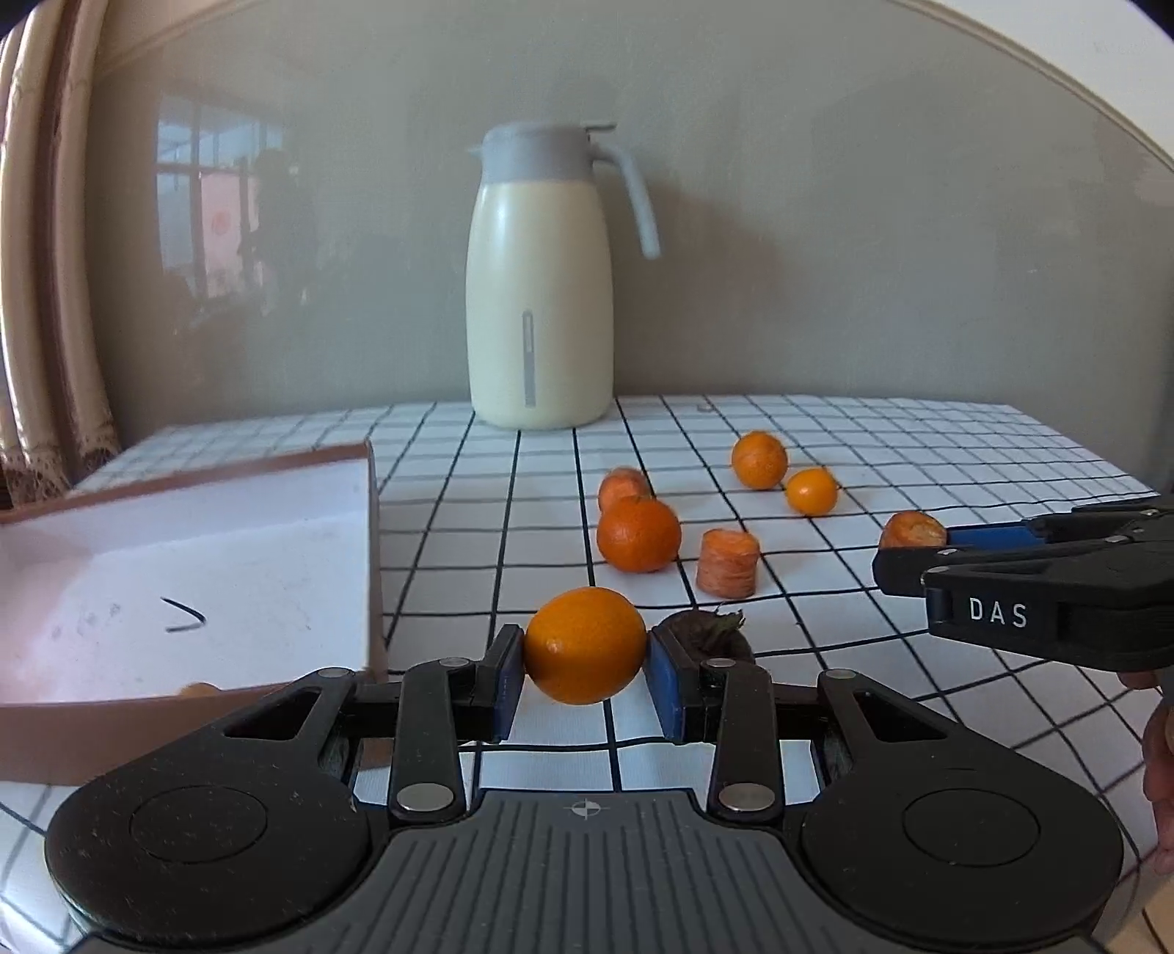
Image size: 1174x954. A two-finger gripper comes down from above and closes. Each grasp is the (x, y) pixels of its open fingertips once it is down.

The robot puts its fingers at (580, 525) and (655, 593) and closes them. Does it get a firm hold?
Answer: Yes

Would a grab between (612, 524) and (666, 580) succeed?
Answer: Yes

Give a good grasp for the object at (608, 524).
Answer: [[555, 554], [713, 542]]

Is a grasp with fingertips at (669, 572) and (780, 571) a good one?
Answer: Yes

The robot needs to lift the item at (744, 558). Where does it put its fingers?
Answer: [[677, 567], [776, 580]]

